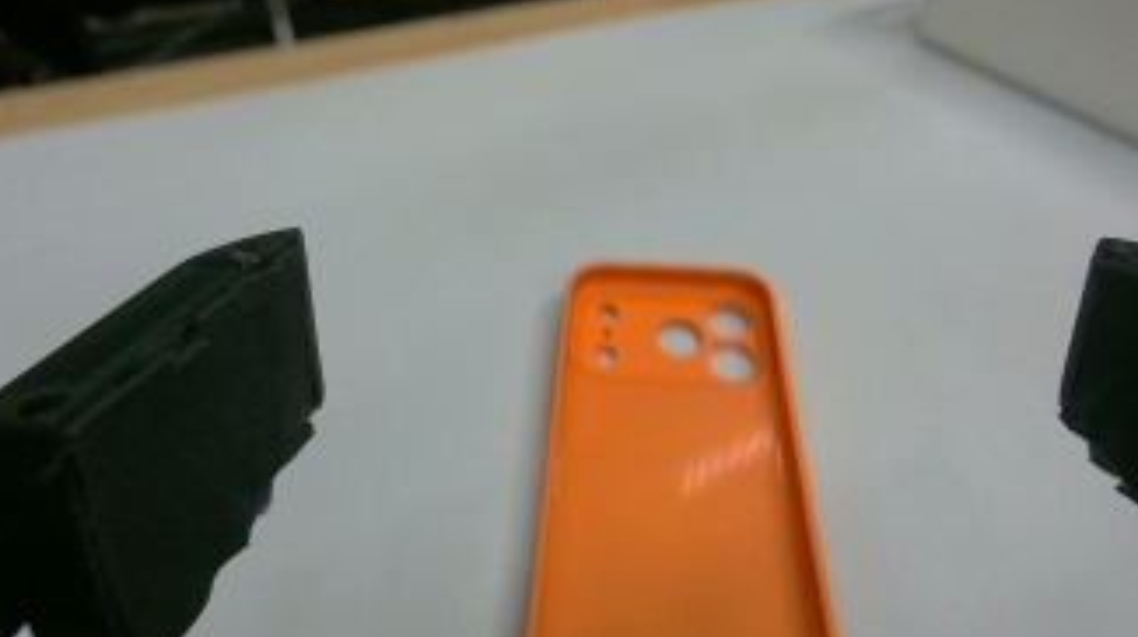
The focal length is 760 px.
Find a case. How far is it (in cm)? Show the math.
Position in the image: (684, 498)
Opposite edges: (544, 458), (803, 458)
Span in pixels = 803 − 544 = 259 px
Physical span ≈ 7.7 cm
Depth = focal length × physical span / span in pixels = 760 × 7.7 / 259 = 22.6 cm
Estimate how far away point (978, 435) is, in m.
0.245
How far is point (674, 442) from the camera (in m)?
0.233
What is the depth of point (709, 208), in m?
0.337
